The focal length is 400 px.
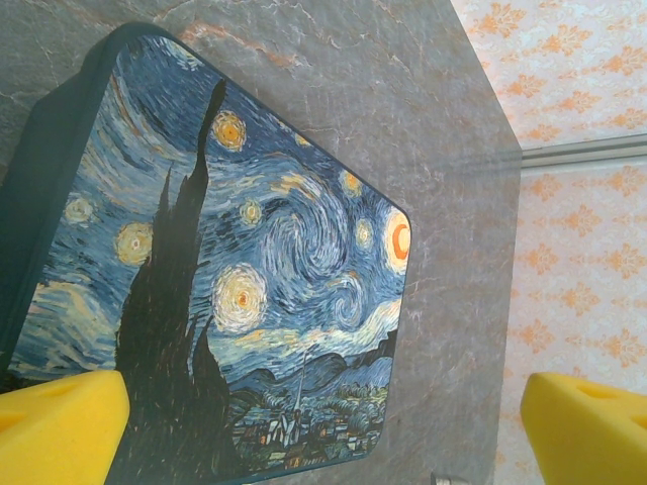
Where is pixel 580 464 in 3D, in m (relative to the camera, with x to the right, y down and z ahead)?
(0.050, 0.042, 0.075)

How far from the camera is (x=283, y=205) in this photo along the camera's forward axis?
147 mm

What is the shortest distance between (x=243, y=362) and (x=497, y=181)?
23.23 inches

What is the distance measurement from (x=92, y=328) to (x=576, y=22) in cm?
61.5

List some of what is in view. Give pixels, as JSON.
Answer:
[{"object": "padlock", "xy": [442, 480]}]

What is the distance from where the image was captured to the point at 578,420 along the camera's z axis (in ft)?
0.25

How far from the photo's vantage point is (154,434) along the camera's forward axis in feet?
0.36

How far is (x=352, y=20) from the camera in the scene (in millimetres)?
311

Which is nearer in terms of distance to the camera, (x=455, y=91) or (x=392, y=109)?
(x=392, y=109)

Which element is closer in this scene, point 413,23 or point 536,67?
point 413,23

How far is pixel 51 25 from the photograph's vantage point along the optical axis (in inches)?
6.05

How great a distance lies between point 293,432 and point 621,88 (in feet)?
2.26

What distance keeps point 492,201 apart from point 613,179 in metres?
0.28

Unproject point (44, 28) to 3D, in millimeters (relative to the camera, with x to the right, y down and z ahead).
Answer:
(-106, -83, 152)

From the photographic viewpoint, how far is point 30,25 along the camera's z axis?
0.488 ft

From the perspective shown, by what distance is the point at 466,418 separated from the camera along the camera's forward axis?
0.51 m

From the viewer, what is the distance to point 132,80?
10.3 cm
